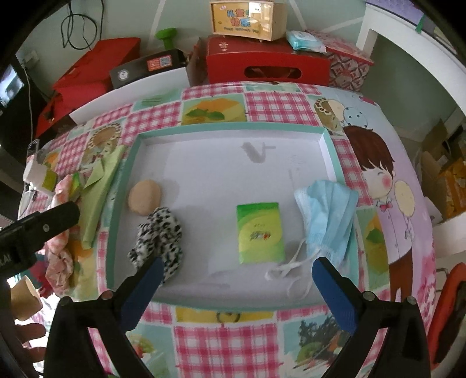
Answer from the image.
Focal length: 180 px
**Question:** In this wrist-camera shot, is the green tissue pack to the right or the left of the spotted black-and-white cloth near column 159, row 236?
**Answer:** Right

**Question:** Moving the spotted black-and-white cloth near column 159, row 236 toward the blue face mask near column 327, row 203: is that a move to the left or to the right in this view?
**Answer:** Right

**Question:** Is the green tissue pack too wide to fit between gripper fingers opened all the way to 8 cm?
**Answer:** No

